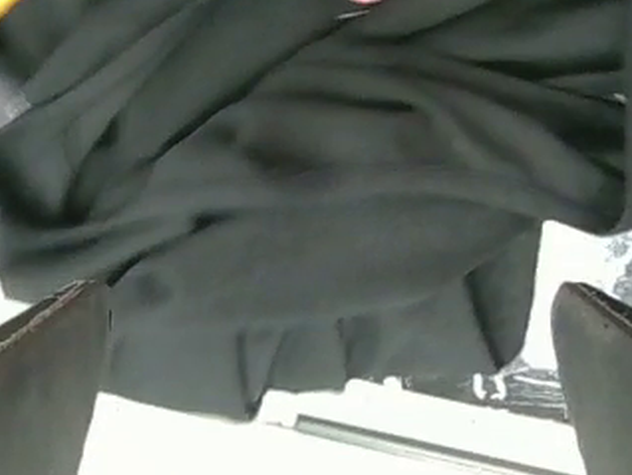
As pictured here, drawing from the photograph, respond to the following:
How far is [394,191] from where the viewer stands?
29.3 cm

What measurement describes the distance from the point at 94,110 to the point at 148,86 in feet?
0.080

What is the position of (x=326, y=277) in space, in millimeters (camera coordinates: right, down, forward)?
(4, 15, 301)

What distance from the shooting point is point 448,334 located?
0.344 metres

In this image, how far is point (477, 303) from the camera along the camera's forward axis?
34.5 cm

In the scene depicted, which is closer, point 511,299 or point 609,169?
point 609,169

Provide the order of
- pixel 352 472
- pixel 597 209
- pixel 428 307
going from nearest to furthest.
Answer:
pixel 597 209, pixel 428 307, pixel 352 472

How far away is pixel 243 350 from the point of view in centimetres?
33.3

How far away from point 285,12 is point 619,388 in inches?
9.61

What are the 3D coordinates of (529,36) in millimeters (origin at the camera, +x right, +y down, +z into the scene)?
(83, -78, 296)

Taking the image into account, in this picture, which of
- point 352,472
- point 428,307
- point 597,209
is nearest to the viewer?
point 597,209

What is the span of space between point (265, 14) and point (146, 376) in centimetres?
16.2

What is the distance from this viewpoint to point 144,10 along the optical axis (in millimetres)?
338

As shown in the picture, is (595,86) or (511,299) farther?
(511,299)

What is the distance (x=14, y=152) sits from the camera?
339 mm

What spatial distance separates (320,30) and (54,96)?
0.117m

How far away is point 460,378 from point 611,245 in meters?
0.094

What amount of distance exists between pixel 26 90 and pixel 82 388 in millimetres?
234

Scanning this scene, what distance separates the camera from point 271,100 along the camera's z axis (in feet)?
0.990

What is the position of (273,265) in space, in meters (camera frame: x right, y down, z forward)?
(-0.016, 0.010, 0.300)

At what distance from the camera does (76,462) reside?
135 mm

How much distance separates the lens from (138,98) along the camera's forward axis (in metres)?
0.326

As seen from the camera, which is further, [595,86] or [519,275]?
[519,275]
